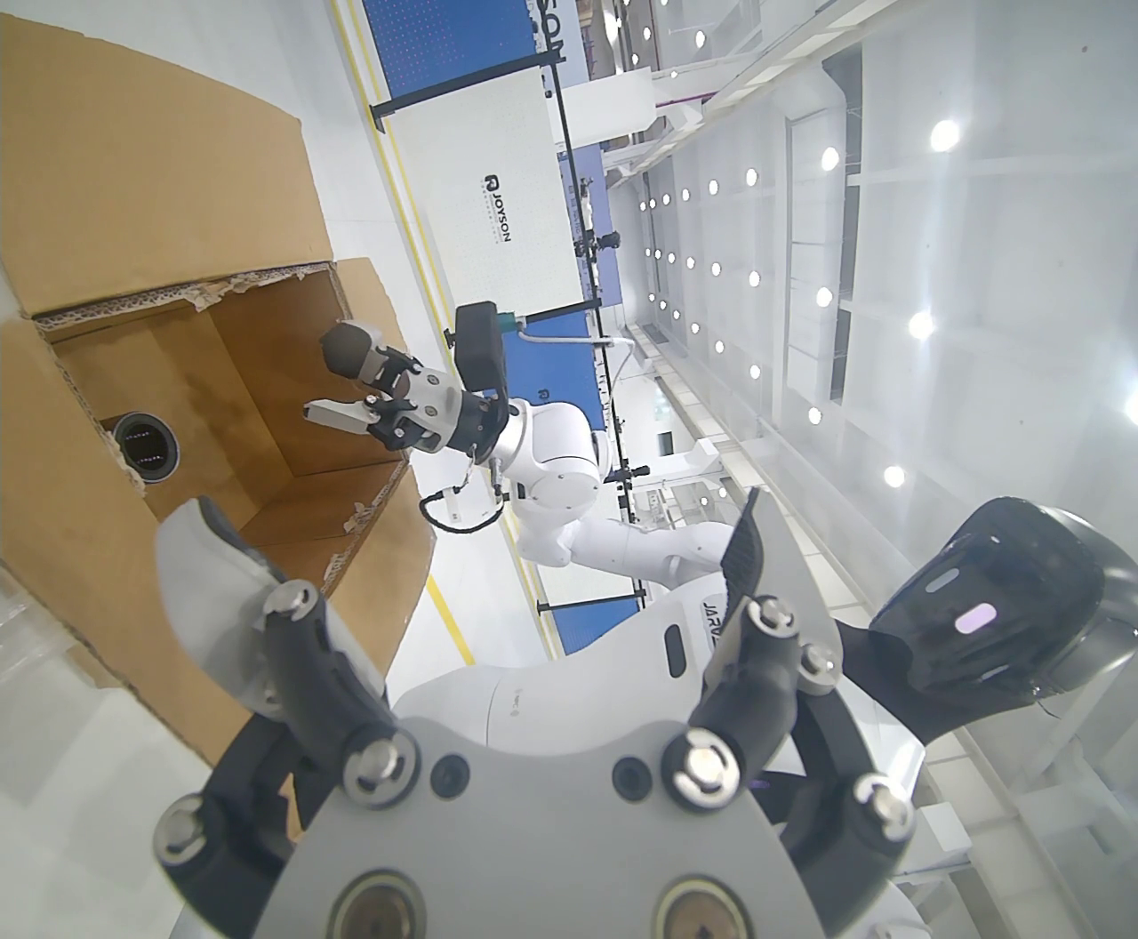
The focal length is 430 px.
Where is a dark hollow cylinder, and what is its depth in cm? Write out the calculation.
Position in the image: (148, 444)
Endpoints: (132, 412), (165, 479)
Apparent size = sqrt((165 - 132)**2 + (479 - 412)**2) = 75 px
Real size ~ 5.0 cm
Distance from the camera = focal length * real size / apparent size = 430 * 5.0 / 75 = 28.7 cm
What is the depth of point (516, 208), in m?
2.671
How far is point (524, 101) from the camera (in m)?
2.366
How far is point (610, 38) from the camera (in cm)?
536.3
